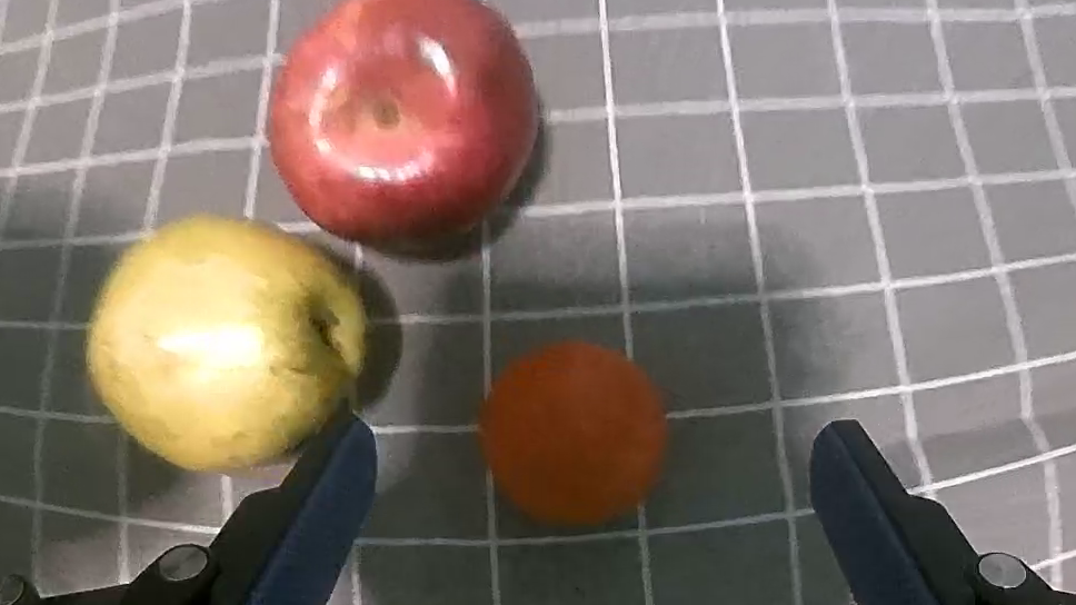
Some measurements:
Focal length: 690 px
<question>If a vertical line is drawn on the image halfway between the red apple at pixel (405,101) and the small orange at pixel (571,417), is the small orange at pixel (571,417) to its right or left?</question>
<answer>Right</answer>
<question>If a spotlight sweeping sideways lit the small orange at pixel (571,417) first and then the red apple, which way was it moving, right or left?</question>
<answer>Left</answer>
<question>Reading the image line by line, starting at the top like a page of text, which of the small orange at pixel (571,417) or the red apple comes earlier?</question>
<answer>The red apple</answer>
